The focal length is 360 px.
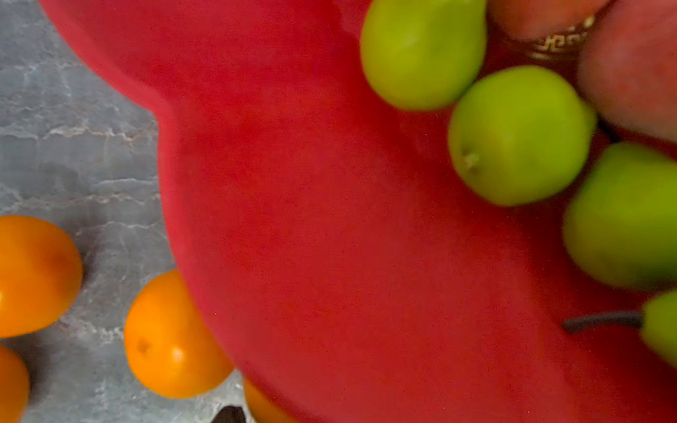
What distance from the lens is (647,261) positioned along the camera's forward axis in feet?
0.254

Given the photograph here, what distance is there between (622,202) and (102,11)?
109mm

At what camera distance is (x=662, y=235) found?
0.245 feet

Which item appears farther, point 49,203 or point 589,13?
point 49,203

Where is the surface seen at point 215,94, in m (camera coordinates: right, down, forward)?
(-0.025, -0.022, 0.071)

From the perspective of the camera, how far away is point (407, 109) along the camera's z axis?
9.7 centimetres

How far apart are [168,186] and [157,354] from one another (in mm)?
46

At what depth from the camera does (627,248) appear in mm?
79

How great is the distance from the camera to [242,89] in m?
0.076

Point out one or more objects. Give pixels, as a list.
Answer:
- tangerine (277,421)
- red fruit bowl (316,180)

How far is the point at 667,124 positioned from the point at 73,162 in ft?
0.537

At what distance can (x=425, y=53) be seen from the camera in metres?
0.086

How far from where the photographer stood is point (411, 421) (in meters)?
0.059

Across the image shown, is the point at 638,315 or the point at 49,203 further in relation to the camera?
the point at 49,203

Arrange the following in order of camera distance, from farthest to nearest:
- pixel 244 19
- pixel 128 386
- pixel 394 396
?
1. pixel 128 386
2. pixel 244 19
3. pixel 394 396

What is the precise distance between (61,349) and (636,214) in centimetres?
16.4

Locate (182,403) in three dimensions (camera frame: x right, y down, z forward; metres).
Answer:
(-0.051, 0.058, 0.112)

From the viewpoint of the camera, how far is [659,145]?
0.098 m
